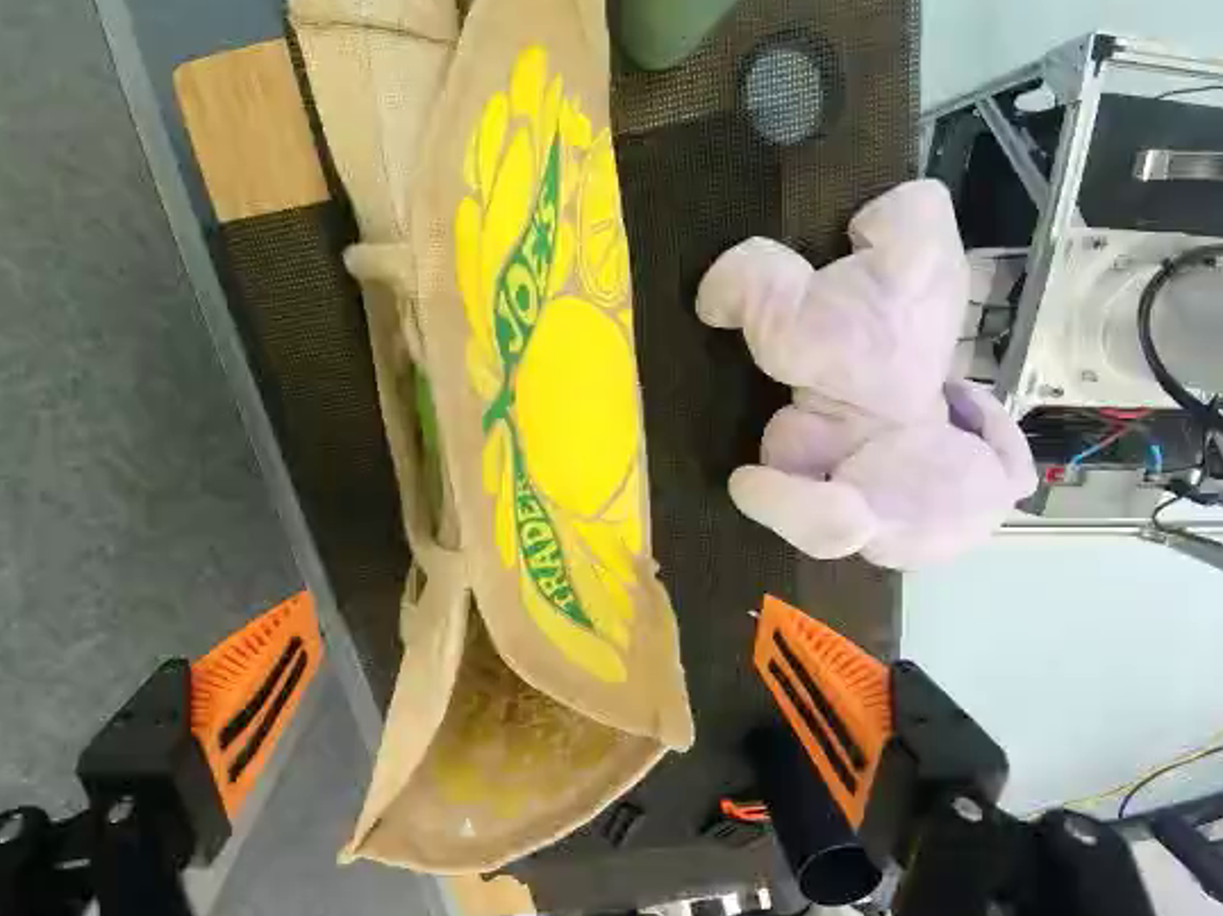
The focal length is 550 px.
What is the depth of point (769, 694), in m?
0.667
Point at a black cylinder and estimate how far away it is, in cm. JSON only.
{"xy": [828, 860], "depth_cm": 56.2}
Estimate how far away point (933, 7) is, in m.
0.946
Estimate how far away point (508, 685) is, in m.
0.451
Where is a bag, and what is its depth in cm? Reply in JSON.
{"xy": [514, 751], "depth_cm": 37.4}
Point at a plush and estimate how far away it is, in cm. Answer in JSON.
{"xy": [894, 462], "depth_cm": 40.3}
